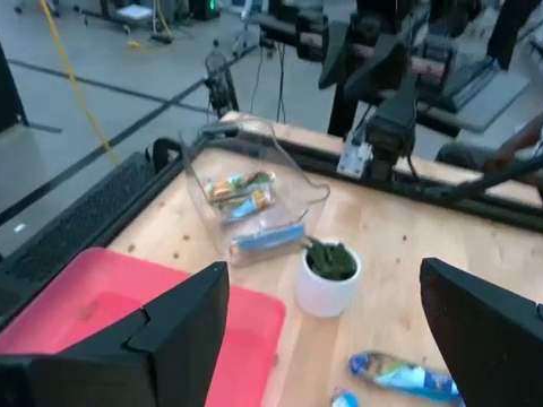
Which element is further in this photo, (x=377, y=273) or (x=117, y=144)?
(x=117, y=144)

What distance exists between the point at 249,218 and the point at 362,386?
31.1 cm

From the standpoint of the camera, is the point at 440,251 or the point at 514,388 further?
the point at 440,251

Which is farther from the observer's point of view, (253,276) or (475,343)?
(253,276)

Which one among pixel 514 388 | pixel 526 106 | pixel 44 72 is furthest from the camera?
pixel 526 106

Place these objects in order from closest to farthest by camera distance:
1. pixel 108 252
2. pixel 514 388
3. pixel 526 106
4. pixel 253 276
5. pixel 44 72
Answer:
1. pixel 514 388
2. pixel 108 252
3. pixel 253 276
4. pixel 44 72
5. pixel 526 106

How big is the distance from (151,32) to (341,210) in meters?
4.39

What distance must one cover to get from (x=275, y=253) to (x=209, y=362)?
0.48 metres

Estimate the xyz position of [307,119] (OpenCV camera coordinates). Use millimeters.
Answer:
(273, -642, 2791)

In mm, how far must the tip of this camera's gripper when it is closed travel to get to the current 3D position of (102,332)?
62

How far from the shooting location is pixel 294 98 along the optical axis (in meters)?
3.05

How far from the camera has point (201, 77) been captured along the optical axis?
341.0 centimetres

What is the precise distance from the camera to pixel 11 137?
231.4 centimetres

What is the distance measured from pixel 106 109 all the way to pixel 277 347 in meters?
2.74

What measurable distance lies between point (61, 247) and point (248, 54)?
11.173 ft

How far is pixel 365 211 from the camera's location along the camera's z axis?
0.67 meters

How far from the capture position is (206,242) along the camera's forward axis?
571 millimetres

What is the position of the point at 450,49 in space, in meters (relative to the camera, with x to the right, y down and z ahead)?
(0.176, -0.152, 0.351)

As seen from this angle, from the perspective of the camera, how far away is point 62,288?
0.42 meters

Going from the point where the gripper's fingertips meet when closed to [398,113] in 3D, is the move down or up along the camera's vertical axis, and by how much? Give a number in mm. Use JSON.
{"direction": "up", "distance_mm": 180}

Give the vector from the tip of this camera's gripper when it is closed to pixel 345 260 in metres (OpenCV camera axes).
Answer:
(0.077, 0.051, 0.342)

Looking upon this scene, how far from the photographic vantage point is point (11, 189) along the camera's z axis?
1.93 meters

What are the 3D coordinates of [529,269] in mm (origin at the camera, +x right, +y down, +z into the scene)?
(439, 113, 597)

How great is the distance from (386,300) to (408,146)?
0.31m

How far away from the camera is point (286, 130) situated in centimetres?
88.3

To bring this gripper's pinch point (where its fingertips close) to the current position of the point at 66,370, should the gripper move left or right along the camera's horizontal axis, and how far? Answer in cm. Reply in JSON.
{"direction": "left", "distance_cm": 3.8}

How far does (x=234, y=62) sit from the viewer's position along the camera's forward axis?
3.58 m
